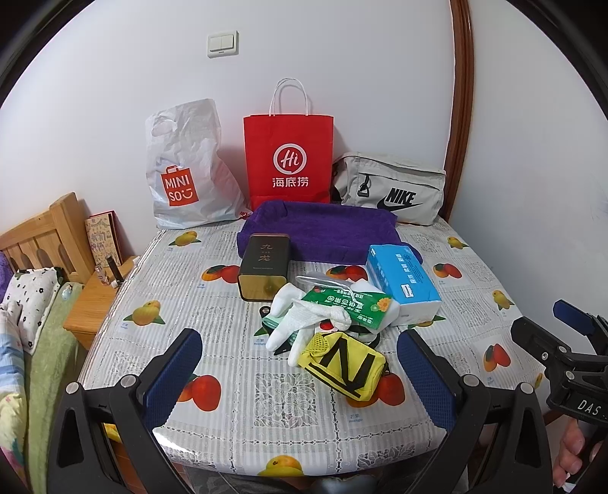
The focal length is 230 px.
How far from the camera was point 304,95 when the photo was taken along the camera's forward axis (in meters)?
0.551

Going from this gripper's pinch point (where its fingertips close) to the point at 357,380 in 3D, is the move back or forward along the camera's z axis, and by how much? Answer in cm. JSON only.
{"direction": "forward", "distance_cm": 12.6}

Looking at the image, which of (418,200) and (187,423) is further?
(418,200)

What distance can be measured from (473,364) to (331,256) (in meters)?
0.343

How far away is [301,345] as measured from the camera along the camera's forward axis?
0.982ft

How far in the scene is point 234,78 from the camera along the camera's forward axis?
1.604ft

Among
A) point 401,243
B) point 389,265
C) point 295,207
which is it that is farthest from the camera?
point 295,207

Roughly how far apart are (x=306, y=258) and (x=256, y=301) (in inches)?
5.64

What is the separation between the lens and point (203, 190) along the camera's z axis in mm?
495

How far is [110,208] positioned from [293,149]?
717mm

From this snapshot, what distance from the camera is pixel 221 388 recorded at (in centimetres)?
26.4

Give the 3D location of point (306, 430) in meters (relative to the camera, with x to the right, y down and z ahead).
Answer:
(0.007, 0.197, 0.226)

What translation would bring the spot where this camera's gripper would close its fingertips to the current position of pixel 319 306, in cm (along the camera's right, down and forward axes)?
(2.5, 2.1, 17.1)

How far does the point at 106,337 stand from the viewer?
0.293m

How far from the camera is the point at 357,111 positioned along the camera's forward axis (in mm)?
594

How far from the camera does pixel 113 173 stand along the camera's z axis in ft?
1.896

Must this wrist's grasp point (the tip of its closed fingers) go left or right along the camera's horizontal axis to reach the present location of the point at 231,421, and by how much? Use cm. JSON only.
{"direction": "left", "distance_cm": 8.4}

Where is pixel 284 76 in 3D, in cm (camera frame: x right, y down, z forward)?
(-4.4, -53.4, 50.7)

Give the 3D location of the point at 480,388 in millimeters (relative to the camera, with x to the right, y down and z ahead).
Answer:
(65, 45, 56)

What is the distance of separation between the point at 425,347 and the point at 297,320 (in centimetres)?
24.4

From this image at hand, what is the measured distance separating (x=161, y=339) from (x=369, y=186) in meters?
0.602

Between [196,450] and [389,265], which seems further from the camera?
[389,265]

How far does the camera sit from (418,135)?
64.6 centimetres

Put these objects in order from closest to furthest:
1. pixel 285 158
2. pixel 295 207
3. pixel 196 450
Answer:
pixel 196 450
pixel 285 158
pixel 295 207

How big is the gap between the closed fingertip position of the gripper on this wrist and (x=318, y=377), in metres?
0.163

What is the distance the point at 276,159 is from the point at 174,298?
0.409 m

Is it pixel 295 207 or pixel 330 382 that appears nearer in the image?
pixel 330 382
